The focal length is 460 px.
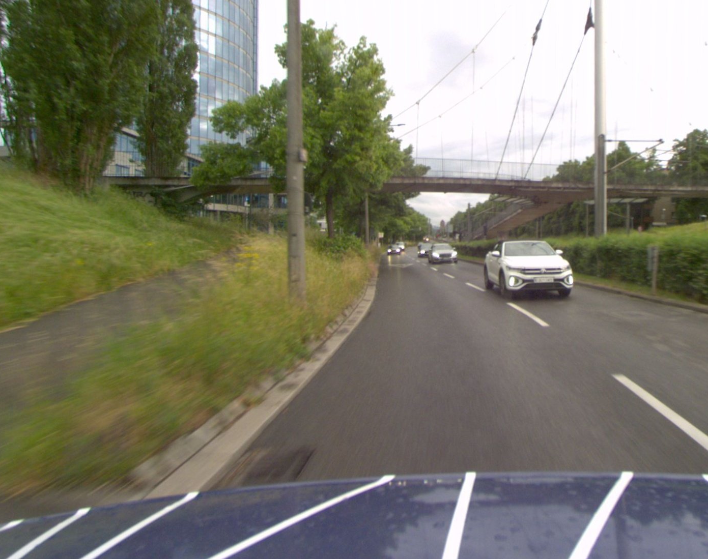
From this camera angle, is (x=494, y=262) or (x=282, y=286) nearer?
(x=282, y=286)

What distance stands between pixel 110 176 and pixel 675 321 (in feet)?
95.0

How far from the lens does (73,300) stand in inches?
398

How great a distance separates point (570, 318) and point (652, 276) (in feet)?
10.2

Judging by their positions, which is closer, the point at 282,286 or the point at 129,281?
the point at 282,286

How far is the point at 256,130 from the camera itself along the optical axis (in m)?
19.3

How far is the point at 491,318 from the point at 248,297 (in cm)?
455

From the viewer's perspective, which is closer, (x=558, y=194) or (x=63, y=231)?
(x=63, y=231)

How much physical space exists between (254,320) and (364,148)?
13.2 meters

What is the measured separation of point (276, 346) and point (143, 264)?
341 inches

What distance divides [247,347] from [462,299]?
8200 millimetres

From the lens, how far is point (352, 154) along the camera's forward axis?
765 inches

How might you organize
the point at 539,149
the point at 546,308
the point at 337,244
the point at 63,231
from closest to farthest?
1. the point at 546,308
2. the point at 63,231
3. the point at 337,244
4. the point at 539,149

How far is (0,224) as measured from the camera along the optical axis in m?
13.0

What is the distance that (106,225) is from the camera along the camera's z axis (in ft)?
53.6

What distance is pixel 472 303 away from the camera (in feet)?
38.5

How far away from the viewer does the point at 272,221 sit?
187 feet

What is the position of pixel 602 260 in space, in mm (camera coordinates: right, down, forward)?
(8745, -613, 14703)

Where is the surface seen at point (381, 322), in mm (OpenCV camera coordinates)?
(699, 884, 9743)

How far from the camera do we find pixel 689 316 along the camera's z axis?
780 cm

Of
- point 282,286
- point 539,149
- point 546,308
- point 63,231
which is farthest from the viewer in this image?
point 539,149

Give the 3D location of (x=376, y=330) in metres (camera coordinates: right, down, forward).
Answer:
(0.55, 0.95, 9.07)

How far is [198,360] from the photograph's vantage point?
488cm
